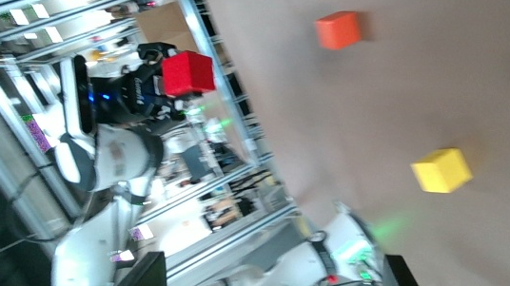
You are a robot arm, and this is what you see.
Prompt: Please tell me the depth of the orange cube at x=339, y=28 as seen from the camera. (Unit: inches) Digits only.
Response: 23.9

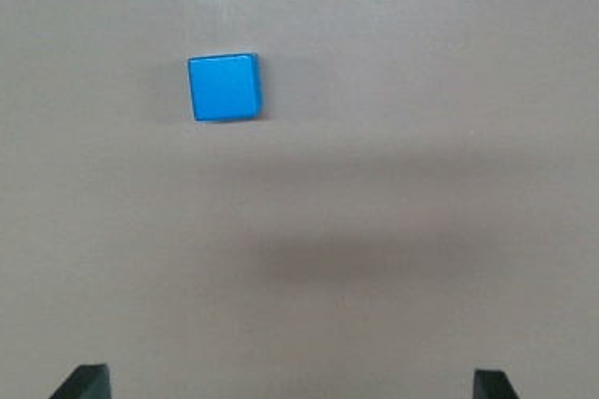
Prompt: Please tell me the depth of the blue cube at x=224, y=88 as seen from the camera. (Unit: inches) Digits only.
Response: 19.2

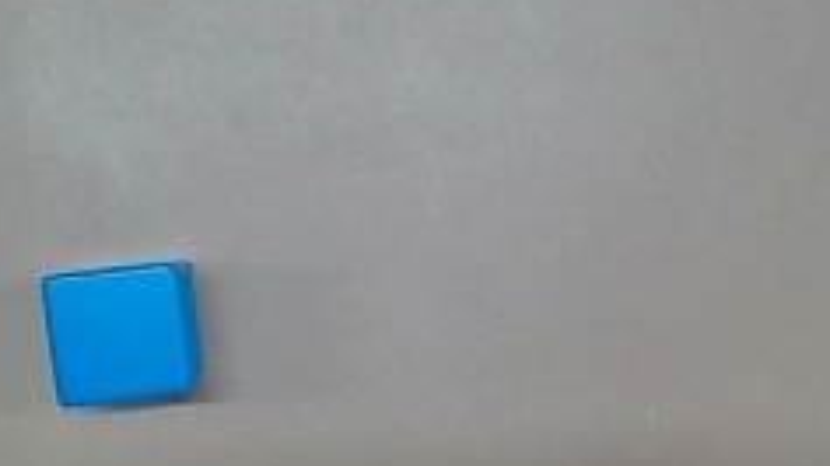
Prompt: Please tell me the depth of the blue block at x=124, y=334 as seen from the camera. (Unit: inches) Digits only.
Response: 20.0

